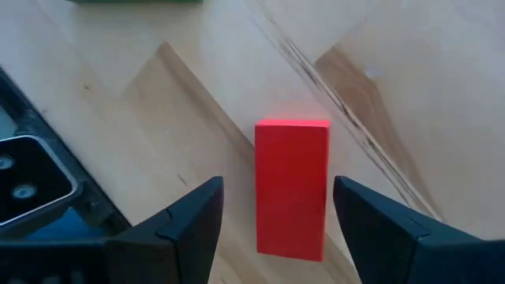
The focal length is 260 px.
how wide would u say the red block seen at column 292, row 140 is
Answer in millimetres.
Probably around 29mm.
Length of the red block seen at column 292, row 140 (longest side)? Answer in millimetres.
That's around 60mm.
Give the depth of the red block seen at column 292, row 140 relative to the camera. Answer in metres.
Approximately 0.101m.
